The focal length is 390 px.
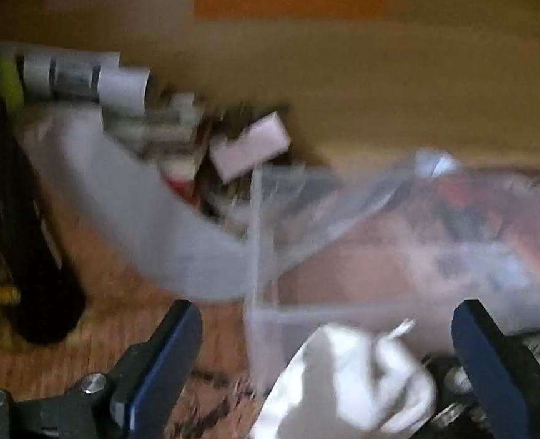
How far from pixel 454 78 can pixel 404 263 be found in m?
0.241

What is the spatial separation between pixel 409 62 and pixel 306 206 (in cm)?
21.0

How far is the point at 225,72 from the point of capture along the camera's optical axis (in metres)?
0.392

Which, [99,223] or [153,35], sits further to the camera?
[153,35]

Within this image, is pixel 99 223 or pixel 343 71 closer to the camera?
pixel 99 223

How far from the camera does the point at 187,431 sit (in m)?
0.202

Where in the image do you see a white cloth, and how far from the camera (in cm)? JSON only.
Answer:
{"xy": [346, 400], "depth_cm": 14.0}

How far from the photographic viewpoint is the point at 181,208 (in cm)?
34.0

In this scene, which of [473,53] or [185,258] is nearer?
[185,258]

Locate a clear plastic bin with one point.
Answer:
[427,263]

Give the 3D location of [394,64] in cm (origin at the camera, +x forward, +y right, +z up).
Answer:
(39.2, 13.6, 17.5)

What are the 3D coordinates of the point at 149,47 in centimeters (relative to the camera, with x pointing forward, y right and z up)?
(37.1, -13.6, 18.2)

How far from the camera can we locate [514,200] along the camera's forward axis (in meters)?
0.322

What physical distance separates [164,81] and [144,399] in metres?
0.375

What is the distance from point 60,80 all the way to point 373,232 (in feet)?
1.039

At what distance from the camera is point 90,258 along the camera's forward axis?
0.878ft

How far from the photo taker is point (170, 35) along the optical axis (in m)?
0.367

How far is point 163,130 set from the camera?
1.001 ft

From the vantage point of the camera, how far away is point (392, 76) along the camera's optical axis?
40.0cm
